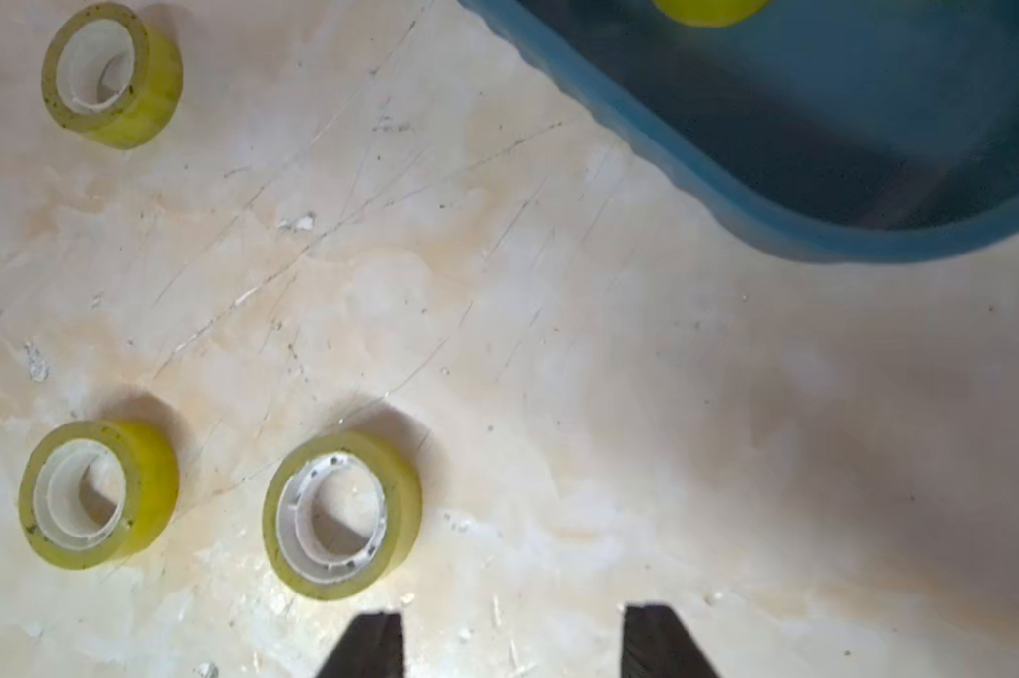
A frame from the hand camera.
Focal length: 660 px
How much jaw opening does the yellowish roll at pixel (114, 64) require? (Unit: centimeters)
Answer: Looks like 5.3 centimeters.
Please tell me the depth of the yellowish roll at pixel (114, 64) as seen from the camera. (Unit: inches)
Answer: Depth: 10.6 inches.
